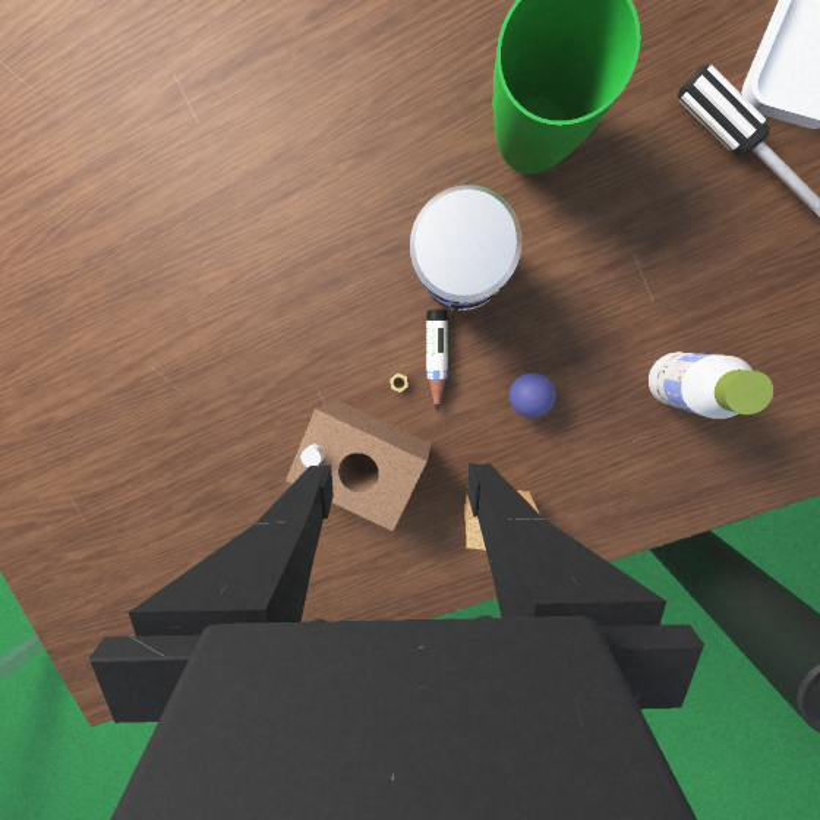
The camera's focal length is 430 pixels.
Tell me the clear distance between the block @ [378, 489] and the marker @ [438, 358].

3.2 cm

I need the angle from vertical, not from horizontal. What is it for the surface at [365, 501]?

90°

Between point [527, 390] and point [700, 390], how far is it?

12.3 cm

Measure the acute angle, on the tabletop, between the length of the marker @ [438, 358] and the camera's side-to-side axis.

89°

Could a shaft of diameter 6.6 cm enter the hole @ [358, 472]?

nope

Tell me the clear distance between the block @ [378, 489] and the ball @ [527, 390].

8.4 cm

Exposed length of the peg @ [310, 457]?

1.1 cm

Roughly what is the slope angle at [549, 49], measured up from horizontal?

84°

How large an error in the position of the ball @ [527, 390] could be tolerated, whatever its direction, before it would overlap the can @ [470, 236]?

7.1 cm

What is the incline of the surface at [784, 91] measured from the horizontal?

0°

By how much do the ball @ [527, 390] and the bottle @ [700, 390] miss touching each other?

8.7 cm

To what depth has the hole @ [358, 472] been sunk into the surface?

5.5 cm

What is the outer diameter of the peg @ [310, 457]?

1.7 cm

